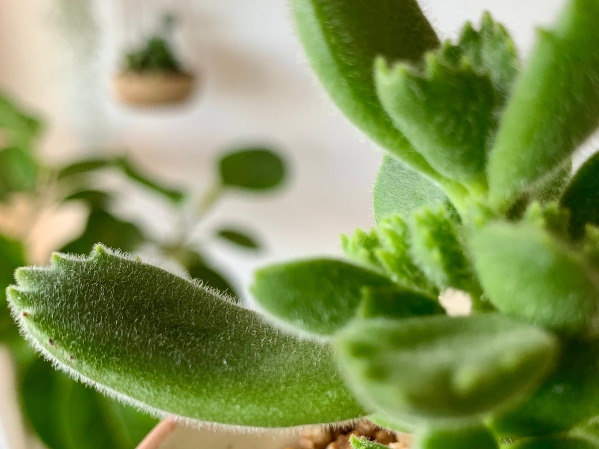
<question>Let's figure out how wide the blurred background plant located at 156,50 is. In centimetres, please. Spell it out.</question>
<answer>Ten centimetres</answer>
<question>How wide should I open the fingers to get around the hanging planter located at 154,72? In centimetres, please. Spell it out.</question>
<answer>Twelve centimetres</answer>
